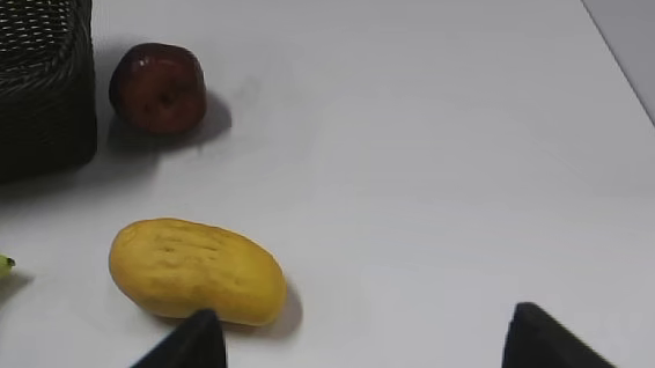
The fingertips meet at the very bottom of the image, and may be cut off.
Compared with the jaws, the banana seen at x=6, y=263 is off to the left.
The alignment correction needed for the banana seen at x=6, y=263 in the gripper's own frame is 23 centimeters to the left and 10 centimeters down.
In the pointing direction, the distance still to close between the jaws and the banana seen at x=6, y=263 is 24 centimeters.
